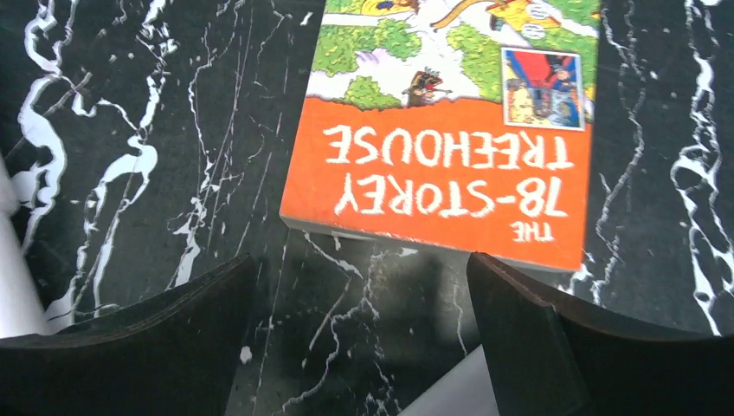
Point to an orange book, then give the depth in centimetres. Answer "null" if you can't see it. x=450, y=130, 16.2 centimetres
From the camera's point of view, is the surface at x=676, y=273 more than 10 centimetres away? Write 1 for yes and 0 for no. 1
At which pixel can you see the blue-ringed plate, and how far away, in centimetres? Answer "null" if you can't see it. null
